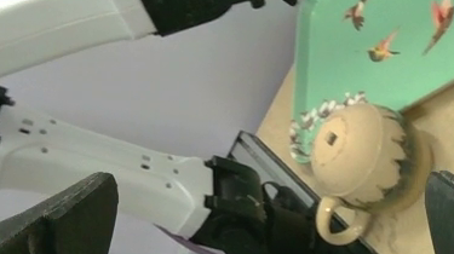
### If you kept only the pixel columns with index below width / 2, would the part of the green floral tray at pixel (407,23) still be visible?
no

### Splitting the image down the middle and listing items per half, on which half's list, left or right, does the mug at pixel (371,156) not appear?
left

